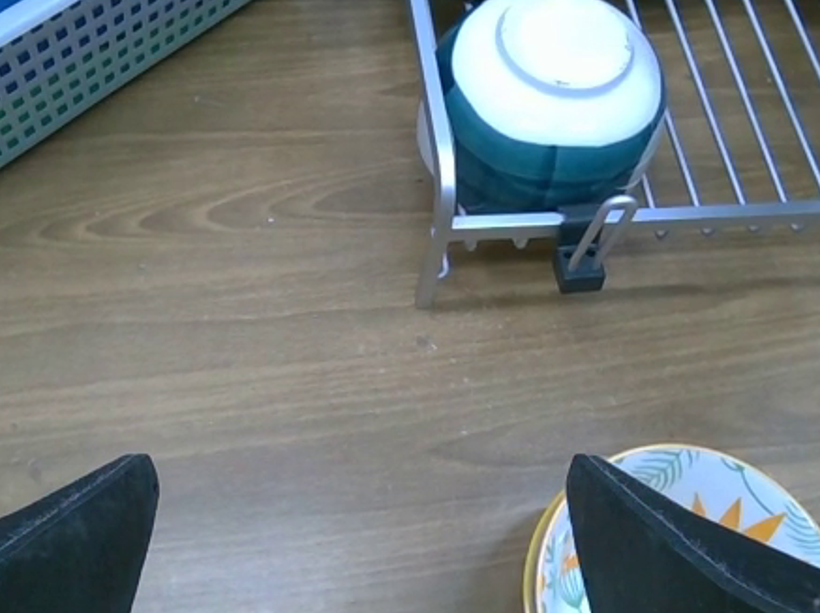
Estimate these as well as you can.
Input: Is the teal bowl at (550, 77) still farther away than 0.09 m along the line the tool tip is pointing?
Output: Yep.
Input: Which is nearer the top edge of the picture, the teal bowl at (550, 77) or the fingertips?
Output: The teal bowl at (550, 77).
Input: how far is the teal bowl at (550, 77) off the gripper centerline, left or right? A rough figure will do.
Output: Right by 7 cm.
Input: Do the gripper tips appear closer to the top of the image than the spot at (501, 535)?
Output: Yep.
